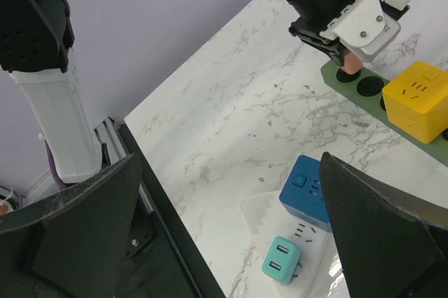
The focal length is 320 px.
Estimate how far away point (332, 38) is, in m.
0.339
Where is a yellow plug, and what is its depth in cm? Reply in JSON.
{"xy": [424, 97], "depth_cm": 33.7}
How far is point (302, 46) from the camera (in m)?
0.618
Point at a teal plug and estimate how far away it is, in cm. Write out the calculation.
Location: (282, 257)
Endpoints: (274, 278), (290, 241)
Span in pixels = sqrt((290 - 274)^2 + (278 - 241)^2) = 40 px
Physical span ≈ 4.0 cm
Depth = focal length * physical span / span in pixels = 320 * 4.0 / 40 = 32.0 cm
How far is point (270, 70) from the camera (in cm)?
62.2
